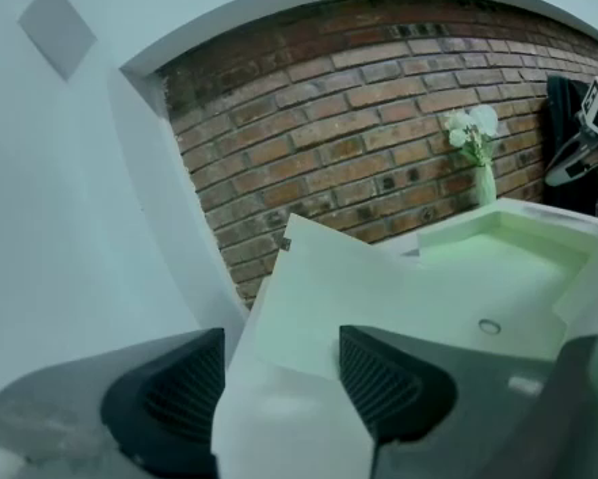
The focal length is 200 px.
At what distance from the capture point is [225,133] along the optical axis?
48.4 centimetres

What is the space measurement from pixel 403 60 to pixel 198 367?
72.8cm

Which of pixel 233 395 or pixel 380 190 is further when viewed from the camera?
pixel 380 190

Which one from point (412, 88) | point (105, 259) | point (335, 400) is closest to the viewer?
point (335, 400)

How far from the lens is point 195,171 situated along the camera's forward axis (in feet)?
1.675

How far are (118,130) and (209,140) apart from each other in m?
0.232

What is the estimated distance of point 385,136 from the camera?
48.7 cm

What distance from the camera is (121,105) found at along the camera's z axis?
0.311m

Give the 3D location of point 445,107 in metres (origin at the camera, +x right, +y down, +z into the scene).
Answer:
(0.426, -0.364, 0.459)

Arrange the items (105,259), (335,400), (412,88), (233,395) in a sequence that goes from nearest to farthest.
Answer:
(335,400), (233,395), (105,259), (412,88)

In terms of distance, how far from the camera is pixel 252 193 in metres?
0.528

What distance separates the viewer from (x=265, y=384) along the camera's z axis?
9.76 inches

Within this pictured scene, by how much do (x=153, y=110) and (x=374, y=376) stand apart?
2.211ft

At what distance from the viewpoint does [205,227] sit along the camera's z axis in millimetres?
544

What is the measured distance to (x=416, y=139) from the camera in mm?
488

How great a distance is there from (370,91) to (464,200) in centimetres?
41.5

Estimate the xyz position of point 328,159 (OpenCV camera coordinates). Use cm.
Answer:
(7.9, -20.5, 50.4)

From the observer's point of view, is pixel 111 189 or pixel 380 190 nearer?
pixel 111 189

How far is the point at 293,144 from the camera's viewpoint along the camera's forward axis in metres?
0.494

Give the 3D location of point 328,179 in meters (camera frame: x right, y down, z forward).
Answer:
(0.079, -0.154, 0.519)

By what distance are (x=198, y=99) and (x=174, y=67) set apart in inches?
5.77

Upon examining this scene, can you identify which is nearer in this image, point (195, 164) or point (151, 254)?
point (151, 254)

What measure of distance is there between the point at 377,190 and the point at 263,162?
1.019 ft
